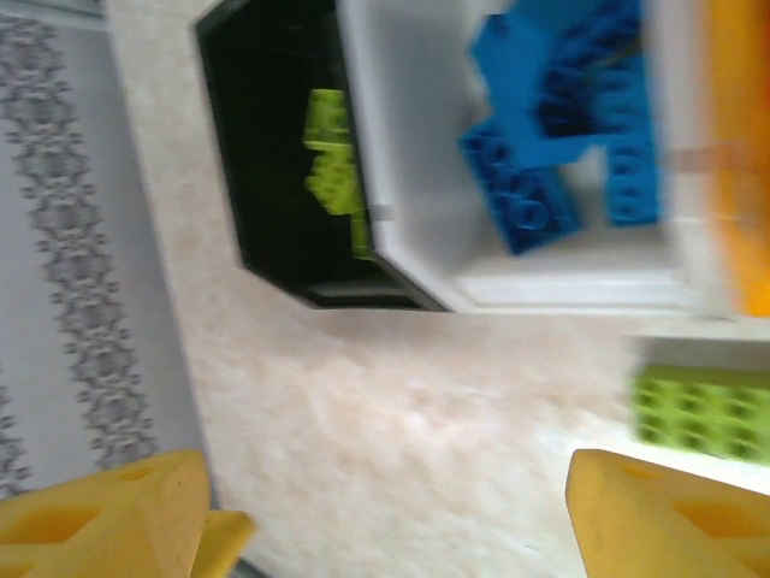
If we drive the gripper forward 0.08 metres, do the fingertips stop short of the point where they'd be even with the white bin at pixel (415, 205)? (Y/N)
Y

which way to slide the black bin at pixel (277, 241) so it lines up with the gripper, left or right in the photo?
right

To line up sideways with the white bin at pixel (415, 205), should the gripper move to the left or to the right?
right

